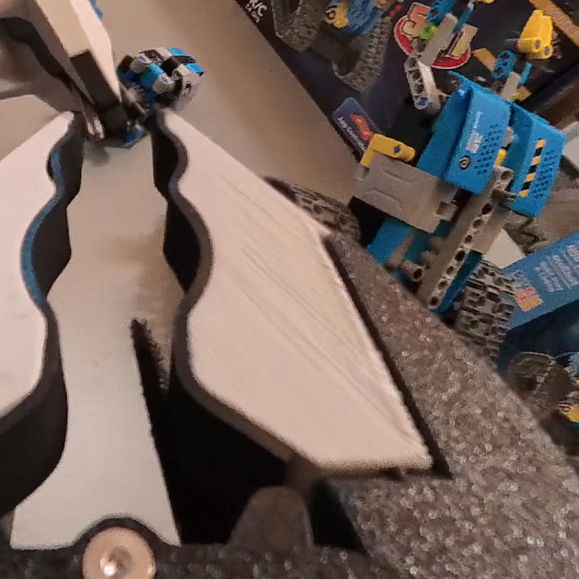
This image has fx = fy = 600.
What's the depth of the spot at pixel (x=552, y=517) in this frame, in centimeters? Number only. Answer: 7.2
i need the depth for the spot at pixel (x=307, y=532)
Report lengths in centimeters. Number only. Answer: 6.5
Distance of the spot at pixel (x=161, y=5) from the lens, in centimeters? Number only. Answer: 46.8
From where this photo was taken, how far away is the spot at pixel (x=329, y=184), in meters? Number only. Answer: 0.489
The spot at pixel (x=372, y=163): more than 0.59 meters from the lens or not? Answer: No.
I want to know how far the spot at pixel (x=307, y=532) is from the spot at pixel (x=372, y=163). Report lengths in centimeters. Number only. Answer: 25.9
